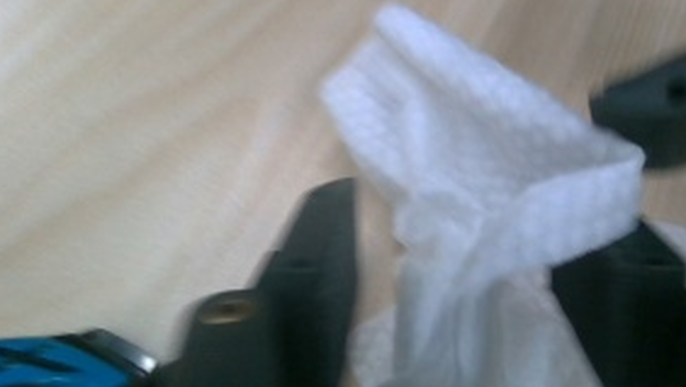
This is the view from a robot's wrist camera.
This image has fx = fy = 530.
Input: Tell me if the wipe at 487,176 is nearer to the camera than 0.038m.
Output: No
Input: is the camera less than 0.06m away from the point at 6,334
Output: No
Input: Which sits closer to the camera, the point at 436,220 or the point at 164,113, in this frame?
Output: The point at 436,220
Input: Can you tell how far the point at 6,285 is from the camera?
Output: 0.122m
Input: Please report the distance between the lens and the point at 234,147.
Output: 0.141m
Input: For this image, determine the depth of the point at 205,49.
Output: 0.154m
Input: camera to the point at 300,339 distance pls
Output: 0.073m
